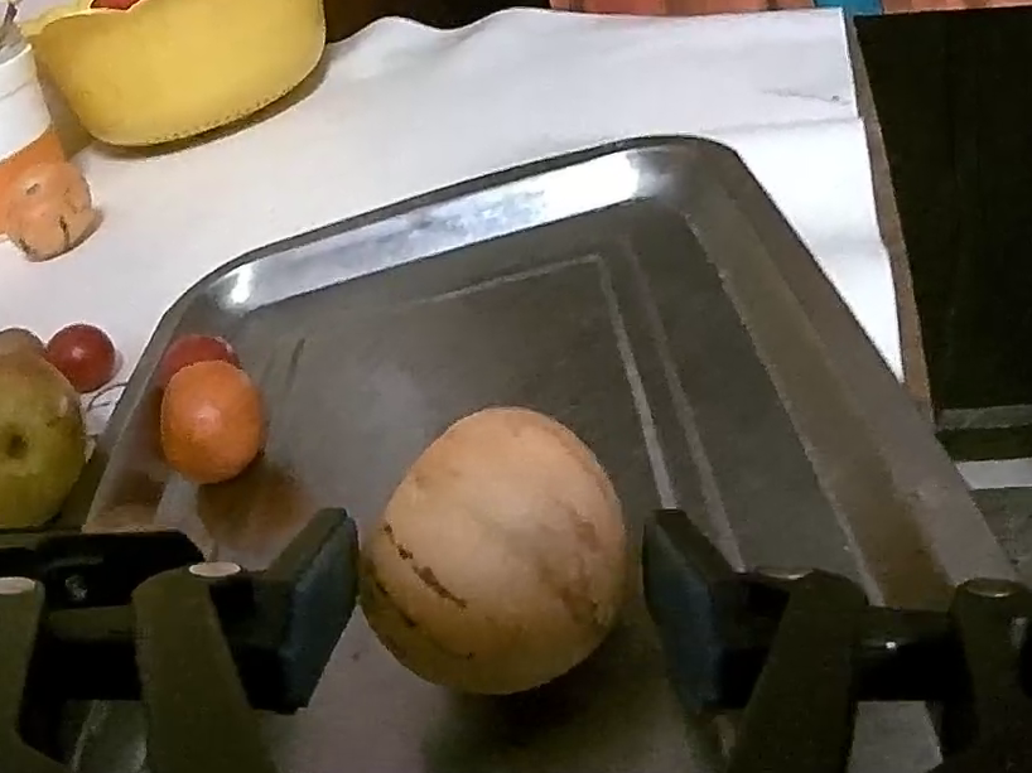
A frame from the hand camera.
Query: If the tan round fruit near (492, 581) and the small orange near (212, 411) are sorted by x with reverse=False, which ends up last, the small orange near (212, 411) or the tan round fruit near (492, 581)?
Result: the tan round fruit
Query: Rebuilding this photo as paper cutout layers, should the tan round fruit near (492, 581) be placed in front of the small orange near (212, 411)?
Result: yes
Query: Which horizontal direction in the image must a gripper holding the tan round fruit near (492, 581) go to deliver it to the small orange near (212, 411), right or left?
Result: left
